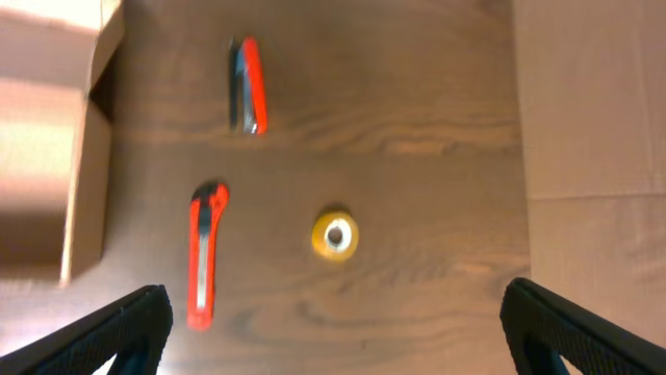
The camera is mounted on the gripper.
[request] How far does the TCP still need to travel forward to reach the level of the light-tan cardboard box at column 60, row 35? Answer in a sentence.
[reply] That'd be 258 millimetres.
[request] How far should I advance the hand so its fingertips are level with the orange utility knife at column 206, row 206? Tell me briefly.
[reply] Close to 242 millimetres.
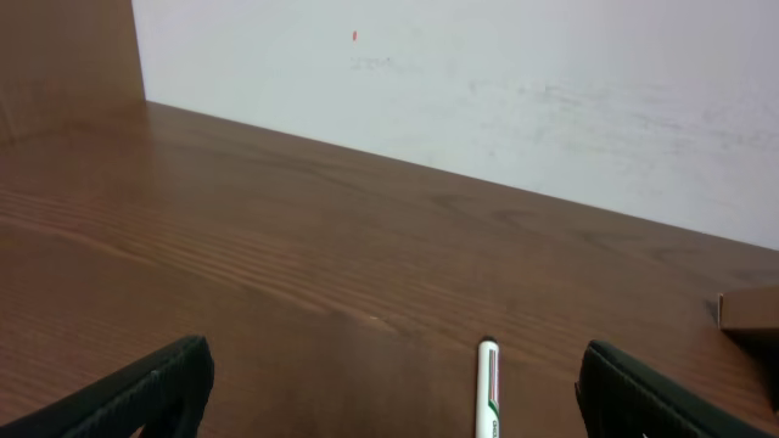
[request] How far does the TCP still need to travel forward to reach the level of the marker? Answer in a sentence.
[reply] That'd be 102 millimetres.
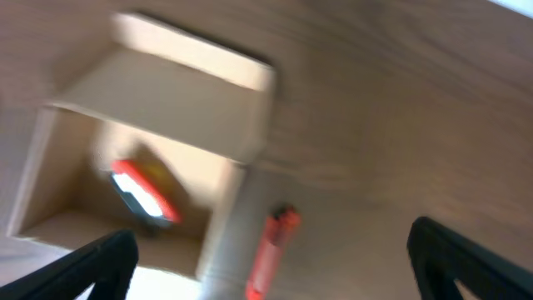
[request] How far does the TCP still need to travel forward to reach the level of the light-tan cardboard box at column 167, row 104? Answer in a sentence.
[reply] That'd be 229 millimetres.
